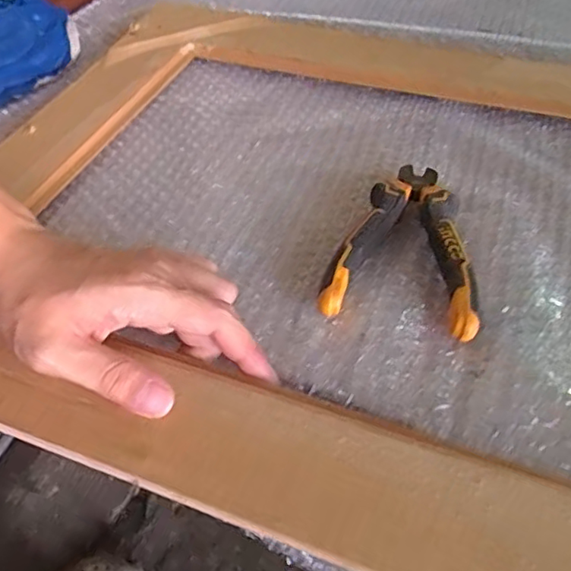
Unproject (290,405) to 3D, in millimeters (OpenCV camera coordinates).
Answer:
(2, 58, 276)

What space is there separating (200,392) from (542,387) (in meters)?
0.172

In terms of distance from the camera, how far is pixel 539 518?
0.239m

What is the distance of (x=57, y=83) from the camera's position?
20.19 inches

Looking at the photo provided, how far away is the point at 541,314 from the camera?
324 millimetres

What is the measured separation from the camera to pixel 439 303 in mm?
336

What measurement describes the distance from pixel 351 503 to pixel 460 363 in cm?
10.4

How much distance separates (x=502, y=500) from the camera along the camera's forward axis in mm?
244

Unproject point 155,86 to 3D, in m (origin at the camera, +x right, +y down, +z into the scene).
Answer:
(-0.111, -0.170, 0.493)

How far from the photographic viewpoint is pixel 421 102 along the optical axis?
475 mm

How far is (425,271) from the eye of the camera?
0.354m

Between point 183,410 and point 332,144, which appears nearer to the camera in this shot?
point 183,410

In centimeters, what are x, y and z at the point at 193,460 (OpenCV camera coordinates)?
(-4.2, 7.9, 26.0)

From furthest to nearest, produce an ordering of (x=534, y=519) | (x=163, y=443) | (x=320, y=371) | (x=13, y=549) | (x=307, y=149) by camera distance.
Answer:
1. (x=13, y=549)
2. (x=307, y=149)
3. (x=320, y=371)
4. (x=163, y=443)
5. (x=534, y=519)

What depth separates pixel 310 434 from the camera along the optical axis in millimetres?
265

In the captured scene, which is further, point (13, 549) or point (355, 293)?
point (13, 549)

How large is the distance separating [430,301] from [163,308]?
156mm

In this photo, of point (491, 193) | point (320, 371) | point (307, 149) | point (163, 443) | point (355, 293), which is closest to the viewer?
point (163, 443)

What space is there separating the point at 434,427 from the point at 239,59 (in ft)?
1.251

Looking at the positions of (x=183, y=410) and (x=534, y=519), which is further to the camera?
(x=183, y=410)

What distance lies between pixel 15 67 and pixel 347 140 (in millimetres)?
301

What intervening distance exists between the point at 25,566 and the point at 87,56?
85.5 cm

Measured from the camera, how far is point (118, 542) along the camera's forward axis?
0.993 metres
